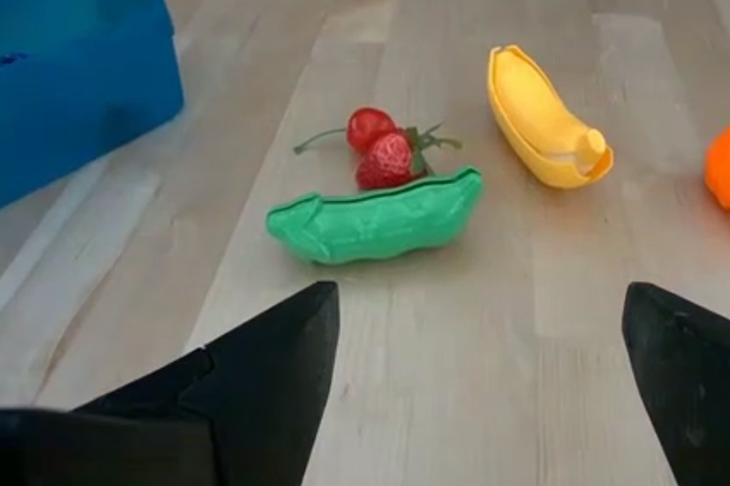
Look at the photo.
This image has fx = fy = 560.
**Scanning this photo from bottom to top, which do you reach first, the yellow banana or the green pea pod?**
the green pea pod

**In the camera image, if the gripper moves a little to the left, is it moving toward or away from the yellow banana?**
away from

**If the gripper moved left, as seen from its wrist camera, would that carry it toward the yellow banana?**
no

